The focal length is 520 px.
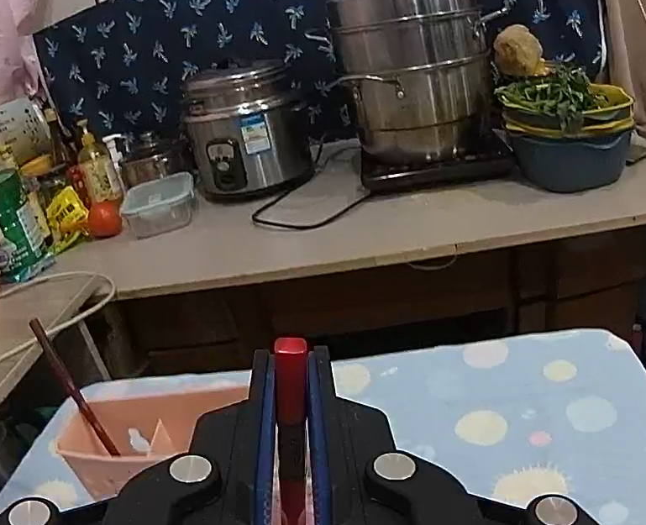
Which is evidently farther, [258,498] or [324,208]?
[324,208]

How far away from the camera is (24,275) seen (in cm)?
88.8

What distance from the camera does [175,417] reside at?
360mm

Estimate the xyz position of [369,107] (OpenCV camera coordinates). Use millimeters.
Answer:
(82, -267, 876)

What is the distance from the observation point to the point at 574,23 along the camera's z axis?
972mm

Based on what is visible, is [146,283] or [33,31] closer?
[146,283]

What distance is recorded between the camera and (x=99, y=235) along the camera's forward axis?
40.58 inches

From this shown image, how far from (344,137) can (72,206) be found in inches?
27.14

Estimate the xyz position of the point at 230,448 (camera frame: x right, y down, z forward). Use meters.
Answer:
(-0.015, 0.032, 0.084)

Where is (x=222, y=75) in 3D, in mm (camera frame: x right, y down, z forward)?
(-195, -366, 961)

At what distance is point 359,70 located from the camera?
85.3 centimetres

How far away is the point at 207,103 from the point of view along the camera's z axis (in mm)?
974

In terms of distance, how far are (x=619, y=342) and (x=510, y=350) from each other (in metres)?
0.12

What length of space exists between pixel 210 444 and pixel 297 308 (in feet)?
2.67

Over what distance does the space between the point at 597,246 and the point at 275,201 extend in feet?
2.00

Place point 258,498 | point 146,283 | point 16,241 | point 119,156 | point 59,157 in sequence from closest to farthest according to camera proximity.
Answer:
point 258,498, point 146,283, point 16,241, point 59,157, point 119,156

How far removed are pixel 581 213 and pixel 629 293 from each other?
27.8 centimetres

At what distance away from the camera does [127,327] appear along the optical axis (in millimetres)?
974

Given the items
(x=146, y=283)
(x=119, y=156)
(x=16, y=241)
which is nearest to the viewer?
(x=146, y=283)

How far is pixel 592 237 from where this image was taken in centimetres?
81.4

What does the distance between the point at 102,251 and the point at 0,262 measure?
8.35 inches

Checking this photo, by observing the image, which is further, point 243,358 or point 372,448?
point 243,358

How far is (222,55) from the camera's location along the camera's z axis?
1.19 metres
